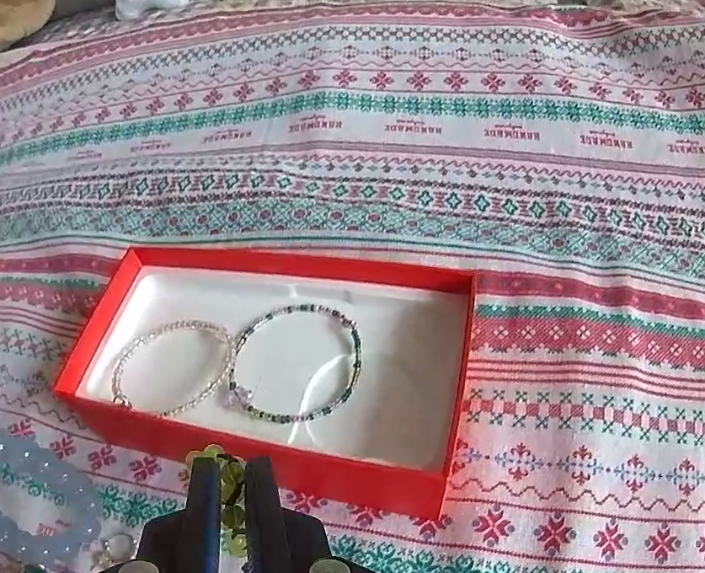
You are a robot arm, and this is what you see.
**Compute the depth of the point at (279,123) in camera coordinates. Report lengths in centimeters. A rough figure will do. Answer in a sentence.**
I'd estimate 39 centimetres.

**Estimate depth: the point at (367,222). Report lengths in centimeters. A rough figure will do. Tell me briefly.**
Close to 30 centimetres.

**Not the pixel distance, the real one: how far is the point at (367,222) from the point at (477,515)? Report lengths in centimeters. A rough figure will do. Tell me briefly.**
Estimated: 17 centimetres.

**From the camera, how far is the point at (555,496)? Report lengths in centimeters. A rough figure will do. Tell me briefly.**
Approximately 21 centimetres.

